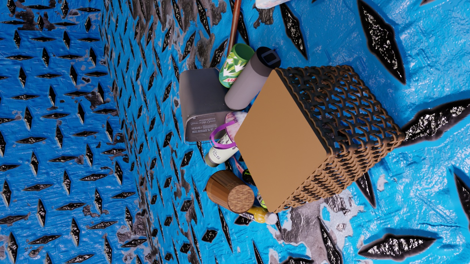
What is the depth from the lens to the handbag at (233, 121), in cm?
109.9
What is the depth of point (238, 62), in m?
1.08
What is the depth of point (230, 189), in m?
1.12
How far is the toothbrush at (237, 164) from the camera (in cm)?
125.9
